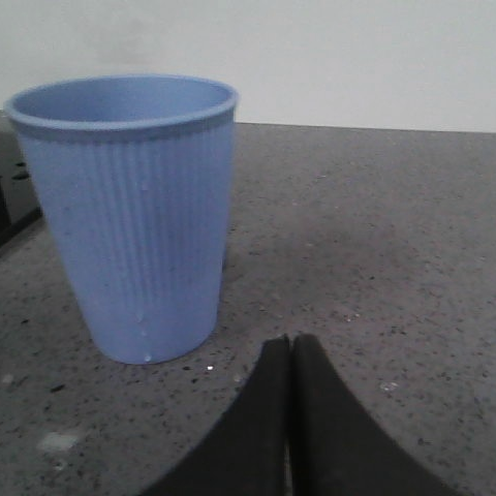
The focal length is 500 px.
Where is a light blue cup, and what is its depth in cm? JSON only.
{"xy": [128, 154], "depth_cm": 16.2}
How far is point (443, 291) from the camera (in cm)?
26.9
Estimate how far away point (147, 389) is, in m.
0.203
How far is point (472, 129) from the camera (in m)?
0.514
